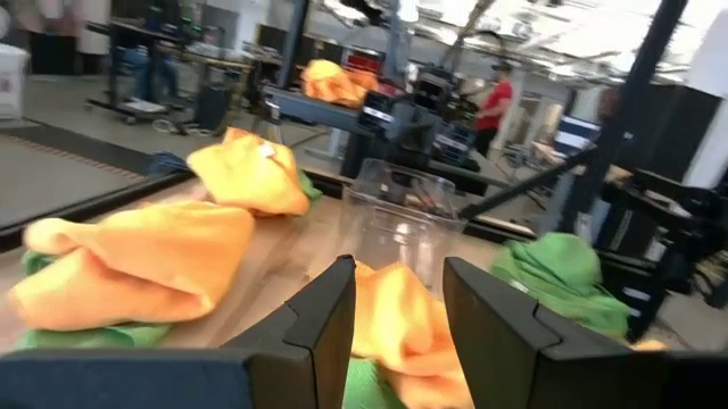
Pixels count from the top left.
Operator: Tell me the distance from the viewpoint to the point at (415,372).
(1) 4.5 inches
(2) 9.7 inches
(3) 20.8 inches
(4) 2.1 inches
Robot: (2)
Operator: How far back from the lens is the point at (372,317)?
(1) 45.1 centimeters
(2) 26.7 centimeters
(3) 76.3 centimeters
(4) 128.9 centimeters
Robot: (2)
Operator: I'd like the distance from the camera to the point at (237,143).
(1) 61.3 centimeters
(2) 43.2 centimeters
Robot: (1)
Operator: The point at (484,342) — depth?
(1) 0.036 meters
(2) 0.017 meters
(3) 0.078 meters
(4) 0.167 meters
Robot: (3)
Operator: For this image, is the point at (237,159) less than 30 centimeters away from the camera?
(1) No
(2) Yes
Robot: (1)
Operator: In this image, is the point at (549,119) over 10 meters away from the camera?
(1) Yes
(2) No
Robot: (2)
